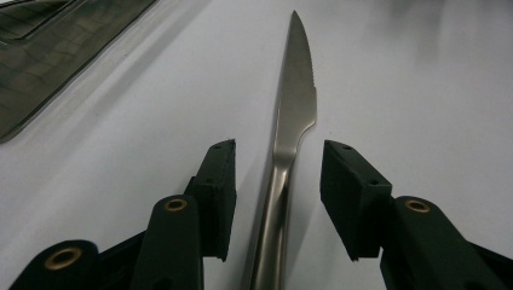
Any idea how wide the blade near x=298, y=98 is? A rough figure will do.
2 centimetres
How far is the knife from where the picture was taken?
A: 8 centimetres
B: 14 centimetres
B
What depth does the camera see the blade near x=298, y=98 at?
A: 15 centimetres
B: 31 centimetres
A
